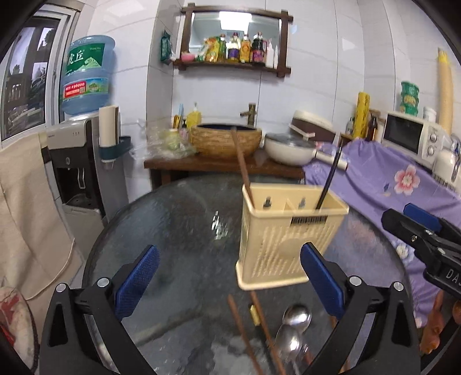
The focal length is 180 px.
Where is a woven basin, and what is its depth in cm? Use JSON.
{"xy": [212, 140], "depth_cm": 79.3}
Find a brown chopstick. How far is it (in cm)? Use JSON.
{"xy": [231, 301], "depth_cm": 23.9}
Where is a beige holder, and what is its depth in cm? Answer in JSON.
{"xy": [274, 232], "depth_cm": 20.2}
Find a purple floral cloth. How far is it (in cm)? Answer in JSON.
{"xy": [380, 180], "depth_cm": 69.2}
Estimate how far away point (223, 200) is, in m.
0.519
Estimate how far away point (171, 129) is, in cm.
104.3
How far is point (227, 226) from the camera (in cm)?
41.3
